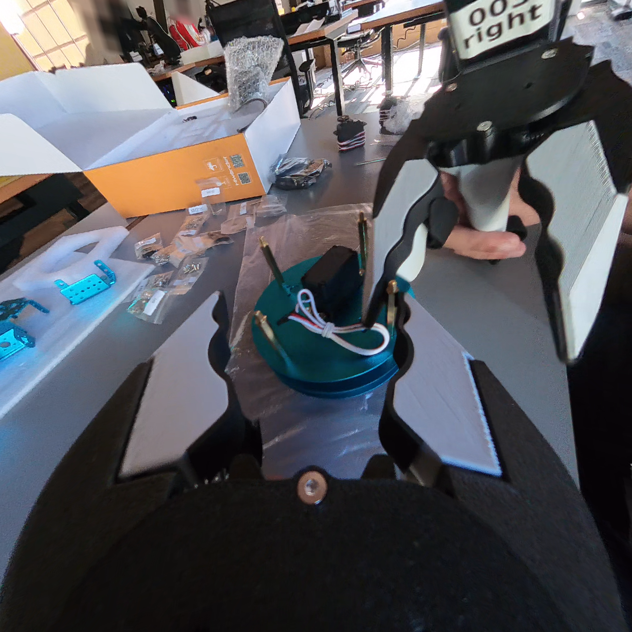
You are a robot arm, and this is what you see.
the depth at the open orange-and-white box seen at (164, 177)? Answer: Around 16.2 inches.
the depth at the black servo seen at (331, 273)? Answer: Around 6.7 inches.
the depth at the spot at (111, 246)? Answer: Around 15.6 inches.
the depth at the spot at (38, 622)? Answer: Around 1.6 inches.
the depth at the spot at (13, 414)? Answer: Around 9.7 inches.
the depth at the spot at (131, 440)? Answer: Around 2.5 inches.
